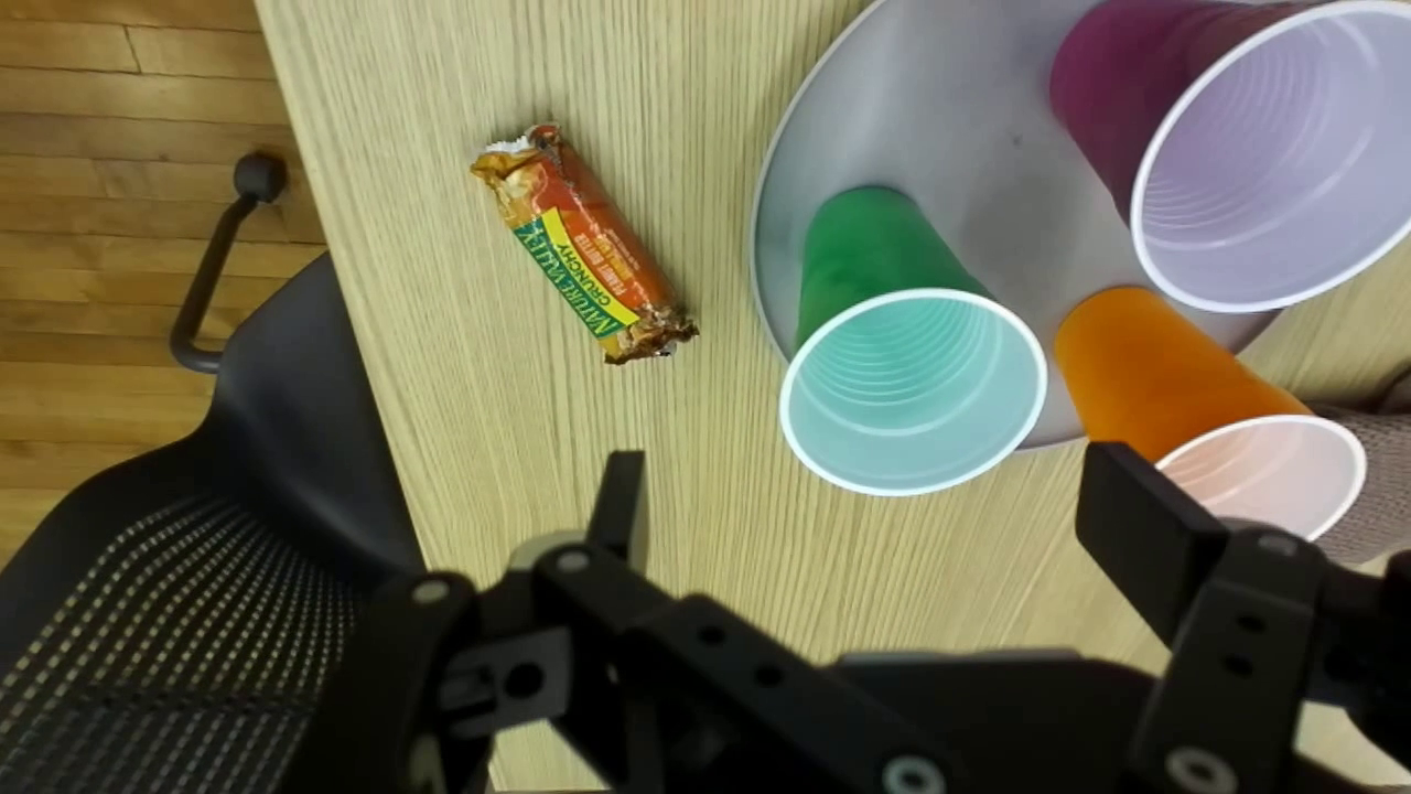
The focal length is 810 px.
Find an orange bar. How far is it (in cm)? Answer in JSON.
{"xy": [584, 248], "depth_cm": 34.7}
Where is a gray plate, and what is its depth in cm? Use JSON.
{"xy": [937, 109], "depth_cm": 33.8}
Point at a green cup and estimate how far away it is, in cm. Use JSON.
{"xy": [914, 354], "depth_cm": 34.0}
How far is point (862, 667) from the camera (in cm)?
9.6
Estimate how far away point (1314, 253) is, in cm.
27.2
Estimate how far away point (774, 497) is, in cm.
48.1
